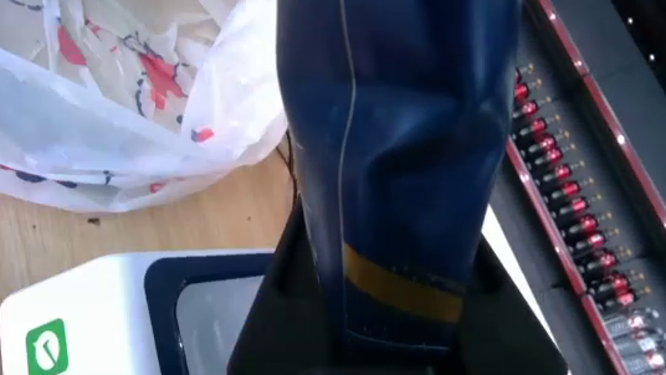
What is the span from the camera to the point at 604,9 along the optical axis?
2.387m

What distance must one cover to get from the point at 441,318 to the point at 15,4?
0.971 feet

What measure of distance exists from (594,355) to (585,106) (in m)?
1.405

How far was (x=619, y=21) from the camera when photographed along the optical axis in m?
2.376

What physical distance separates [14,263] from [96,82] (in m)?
0.136

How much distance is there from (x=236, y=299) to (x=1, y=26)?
0.646 ft

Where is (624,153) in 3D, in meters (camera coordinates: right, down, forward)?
(1.618, -0.189, 2.227)

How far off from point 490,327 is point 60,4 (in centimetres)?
32.2

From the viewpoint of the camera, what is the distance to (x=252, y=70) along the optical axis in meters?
0.351

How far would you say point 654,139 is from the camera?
2247 mm

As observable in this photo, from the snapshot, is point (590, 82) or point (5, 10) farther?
point (590, 82)

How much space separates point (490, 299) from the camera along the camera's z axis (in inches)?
3.09

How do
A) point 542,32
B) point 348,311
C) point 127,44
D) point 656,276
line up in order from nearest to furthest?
point 348,311 < point 127,44 < point 656,276 < point 542,32

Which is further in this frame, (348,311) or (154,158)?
(154,158)

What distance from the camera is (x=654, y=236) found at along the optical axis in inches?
84.21

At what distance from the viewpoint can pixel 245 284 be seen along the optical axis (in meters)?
0.209

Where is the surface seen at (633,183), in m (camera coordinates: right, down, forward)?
(1.650, -0.023, 2.202)

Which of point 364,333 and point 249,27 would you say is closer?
point 364,333

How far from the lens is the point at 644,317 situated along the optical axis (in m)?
2.050

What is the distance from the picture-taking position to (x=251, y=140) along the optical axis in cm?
30.2

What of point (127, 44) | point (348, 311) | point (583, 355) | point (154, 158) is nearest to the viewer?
point (348, 311)

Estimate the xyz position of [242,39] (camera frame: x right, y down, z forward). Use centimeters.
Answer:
(-7.8, -12.7, 35.5)

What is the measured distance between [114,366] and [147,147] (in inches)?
4.80
